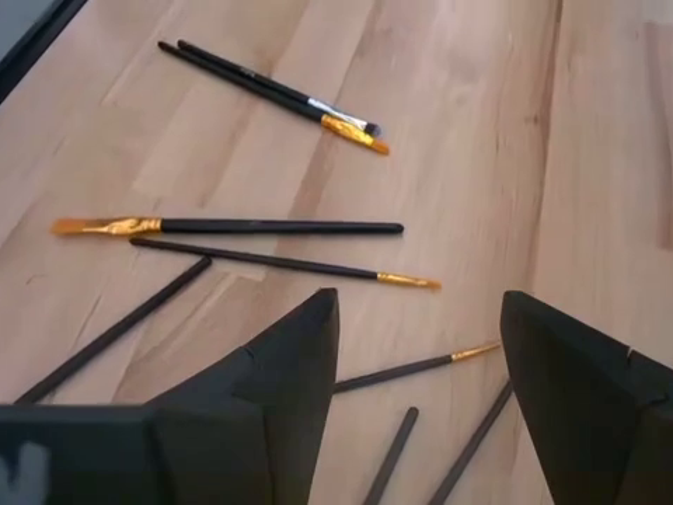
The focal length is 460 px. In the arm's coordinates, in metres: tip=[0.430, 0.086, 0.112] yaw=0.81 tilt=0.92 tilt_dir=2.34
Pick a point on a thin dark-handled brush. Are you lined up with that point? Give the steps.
Thin dark-handled brush: at (115, 331)
Going straight down, the gripper lands at: (392, 430)
Offset right in the image ≈ -0.135 m
Offset up in the image ≈ 0.043 m
Image right, in the arm's axes = (cos(yaw), sin(yaw)) = (cos(0.81), sin(0.81)) = (0.689, 0.724)
Image up, in the arm's axes = (-sin(yaw), cos(yaw)) = (-0.724, 0.689)
Move = offset right × image right + offset up × image up = -0.135 × (0.689, 0.724) + 0.043 × (-0.724, 0.689) = (-0.124, -0.068) m
Goal = tip + move = (0.430, 0.086) + (-0.124, -0.068) = (0.306, 0.018) m
Length of the move = √((-0.124)² + (-0.068)²) = 0.141 m
Lined up (within 0.02 m)? 0.141 ≥ 0.02, so no
